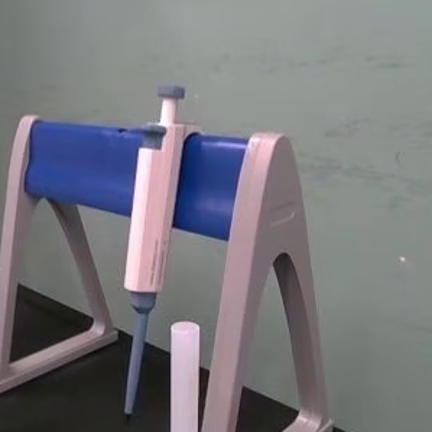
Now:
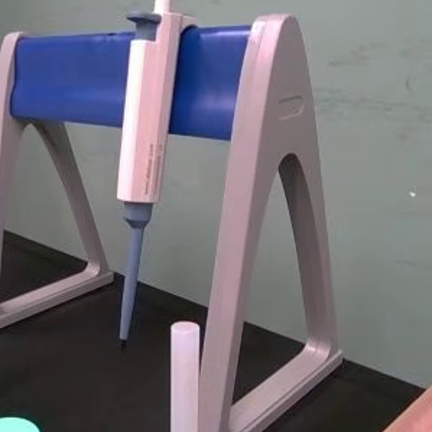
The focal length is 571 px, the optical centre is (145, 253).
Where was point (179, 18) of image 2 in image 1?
[183, 128]
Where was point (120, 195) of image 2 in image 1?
[127, 285]
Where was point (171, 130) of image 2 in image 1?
[174, 225]
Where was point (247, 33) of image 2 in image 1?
[244, 147]
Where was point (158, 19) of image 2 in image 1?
[163, 131]
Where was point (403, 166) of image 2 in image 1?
[394, 233]
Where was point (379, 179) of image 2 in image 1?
[371, 243]
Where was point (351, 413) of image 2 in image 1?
out of view
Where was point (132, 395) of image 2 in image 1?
out of view
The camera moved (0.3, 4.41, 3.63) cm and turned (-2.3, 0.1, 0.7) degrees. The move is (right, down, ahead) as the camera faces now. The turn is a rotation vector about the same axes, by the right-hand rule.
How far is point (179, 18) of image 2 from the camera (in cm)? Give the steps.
In image 1: (183, 128)
Lens distortion: small
With the camera's turn undone = (183, 128) rotated by (2.3, -0.1, -0.7) degrees = (181, 103)
Disparity in y = 103 - 18 = 85 px
Pixels from centre = 103 - 253 = -150 px
Depth = (focal length · move down - pixels from centre · move ahead) / disparity = (571 · 4.41 - (-150) · 3.63) / 85 = (2518.11 - (-544.5)) / 85 = 3062.61 / 85 = 36.0 cm
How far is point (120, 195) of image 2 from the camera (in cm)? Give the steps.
In image 1: (127, 285)
Lens distortion: small
With the camera's turn undone = (127, 285) rotated by (2.3, -0.1, -0.7) degrees = (126, 262)
Disparity in y = 262 - 195 = 67 px
Pixels from centre = 262 - 253 = 9 px
Depth = (focal length · move down - pixels from centre · move ahead) / disparity = (571 · 4.41 - 9 · 3.63) / 67 = (2518.11 - 32.67) / 67 = 2485.44 / 67 = 37.1 cm
